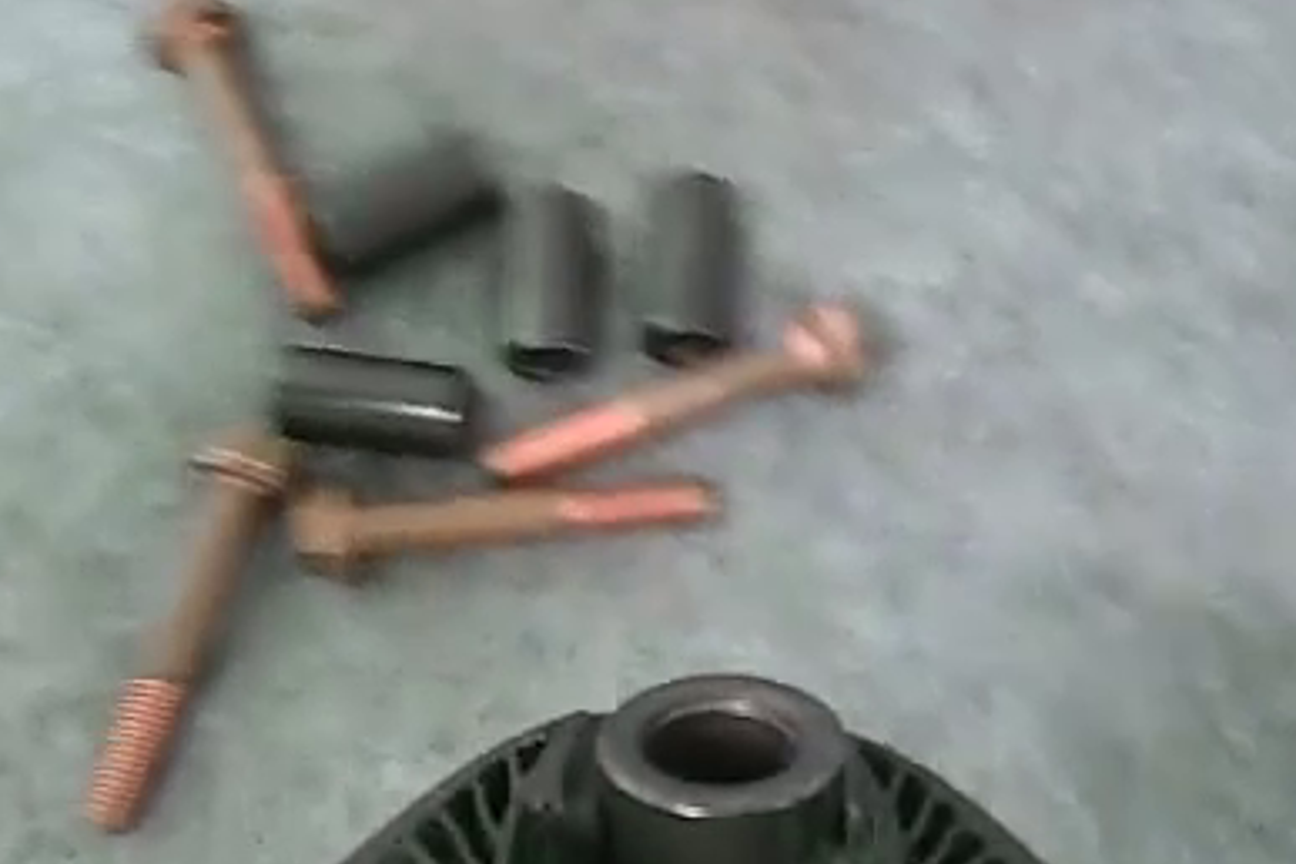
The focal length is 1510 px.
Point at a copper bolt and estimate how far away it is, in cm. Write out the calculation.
Position in the image: (825, 356)
Opposite edges: (484, 461), (862, 335)
Span in the image = sqrt((862 - 484)^2 + (461 - 335)^2) = 398 px
True span ≈ 7.5 cm
Depth = focal length * true span / span in the image = 1510 * 7.5 / 398 = 28.5 cm
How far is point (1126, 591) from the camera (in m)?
0.283
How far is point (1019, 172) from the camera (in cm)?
31.2
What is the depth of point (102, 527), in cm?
28.5
